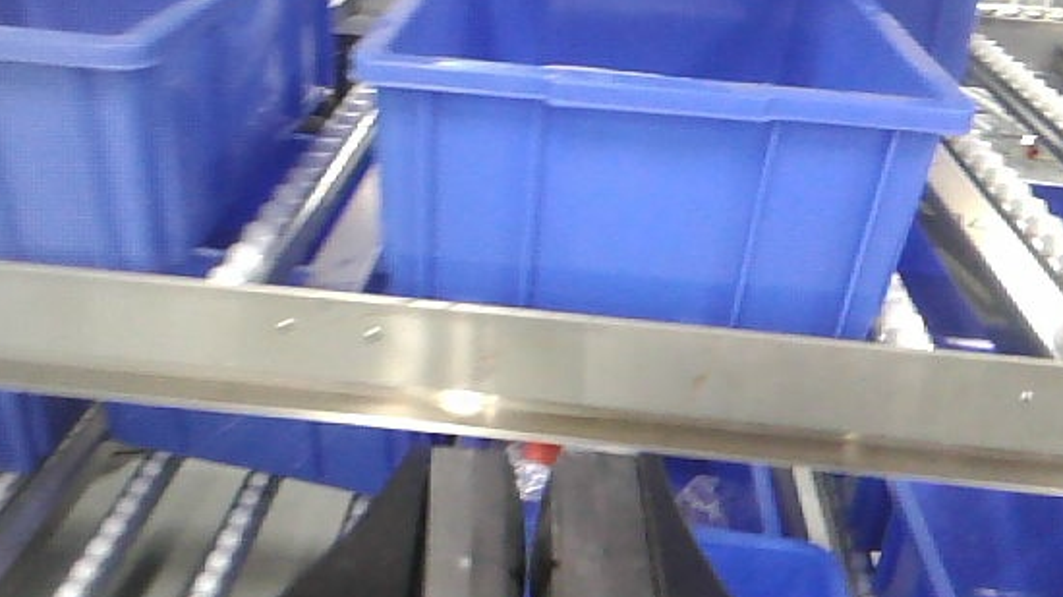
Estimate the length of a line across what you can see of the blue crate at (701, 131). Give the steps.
Actual size ≈ 32.2 cm
Endpoints: (381, 102), (929, 153)
Apparent size = √((929 − 381)² + (153 − 102)²) = 550 px
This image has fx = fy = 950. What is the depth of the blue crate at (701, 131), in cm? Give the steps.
Depth = focal length × actual size ÷ apparent size = 950 × 32.2 ÷ 550 = 55.6 cm
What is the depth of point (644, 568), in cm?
9.6
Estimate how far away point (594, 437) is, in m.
0.608
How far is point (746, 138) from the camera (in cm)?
55.6
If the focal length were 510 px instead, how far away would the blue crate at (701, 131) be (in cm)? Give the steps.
Depth = focal length × actual size ÷ apparent size = 510 × 32.2 ÷ 550 = 29.9 cm
